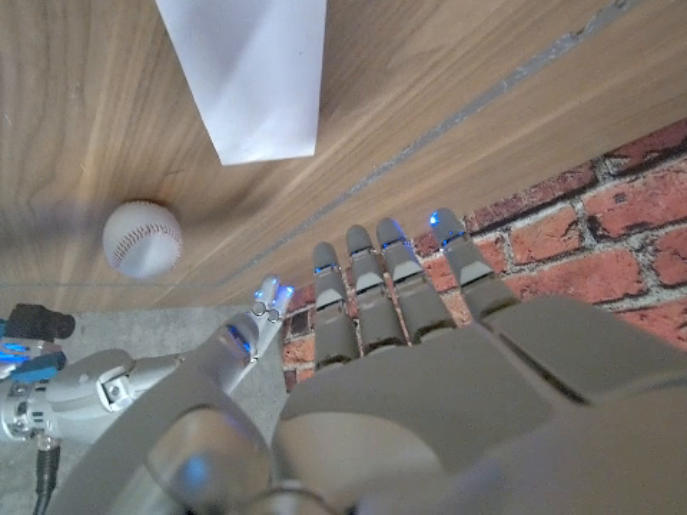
the depth at the point at (684, 49)? Report lengths in inches. Leave out the unit.
11.0
Find out if the point at (385, 86) is farther than 18 in from the camera
True or false?
False.
Find the real distance, not the image one, between the point at (659, 156) and the point at (422, 428). Report lengths in inches. Leave out the unit.
20.6
Please compute the straight-line distance between the point at (385, 86) and the point at (677, 326). Report lengths in inches. Leave out the unit.
16.5
Is the point at (422, 428) located more distant from the camera compared to the point at (677, 326)? True or false?
False.
